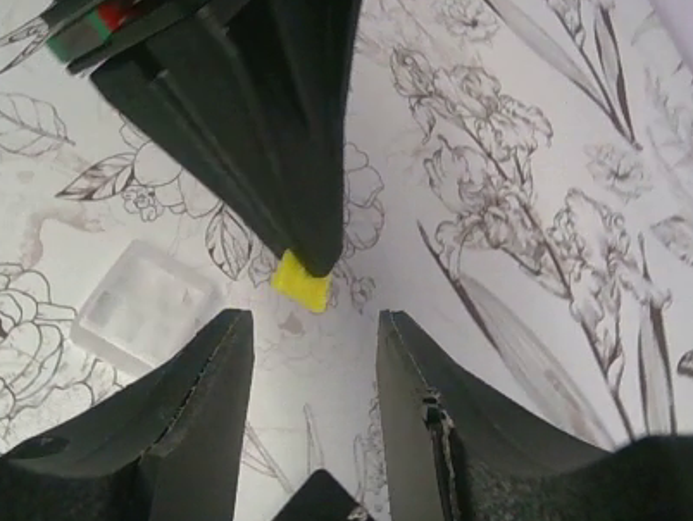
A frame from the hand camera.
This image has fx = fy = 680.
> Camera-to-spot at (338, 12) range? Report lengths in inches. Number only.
7.4
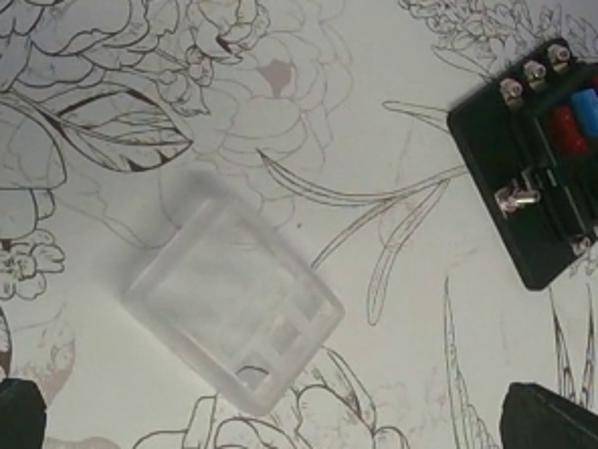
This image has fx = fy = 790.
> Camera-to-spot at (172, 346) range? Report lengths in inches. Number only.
10.4
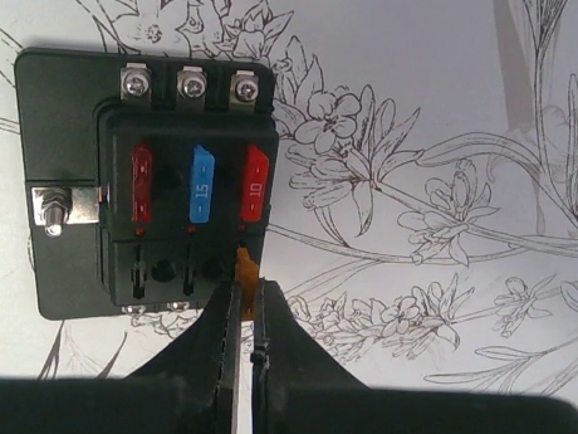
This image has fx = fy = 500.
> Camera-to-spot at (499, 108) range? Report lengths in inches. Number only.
7.4
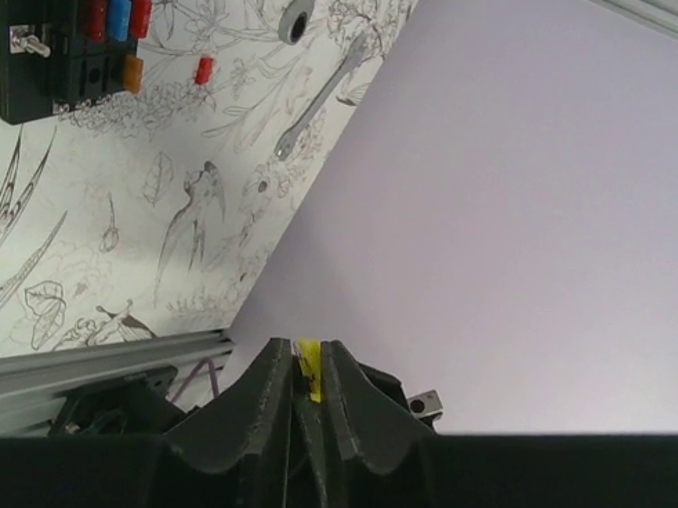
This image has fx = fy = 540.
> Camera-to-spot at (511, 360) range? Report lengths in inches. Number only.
30.6
